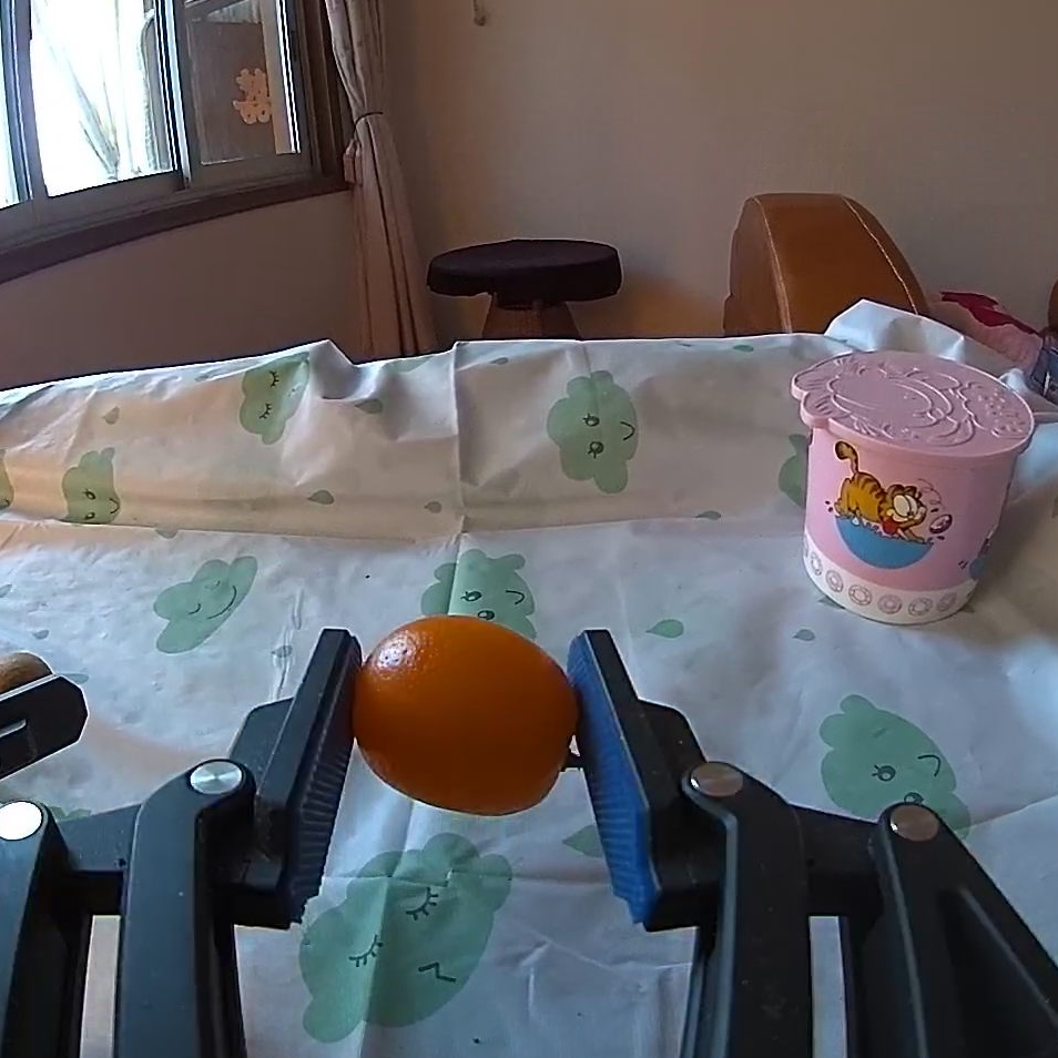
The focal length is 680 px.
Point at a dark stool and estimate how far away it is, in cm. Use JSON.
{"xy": [535, 280], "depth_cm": 189.8}
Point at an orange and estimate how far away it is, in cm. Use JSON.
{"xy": [460, 705], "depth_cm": 10.0}
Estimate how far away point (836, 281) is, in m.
1.02
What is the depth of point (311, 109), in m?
2.05
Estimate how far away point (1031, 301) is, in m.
1.70
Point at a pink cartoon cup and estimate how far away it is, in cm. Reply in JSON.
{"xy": [916, 445], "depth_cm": 19.3}
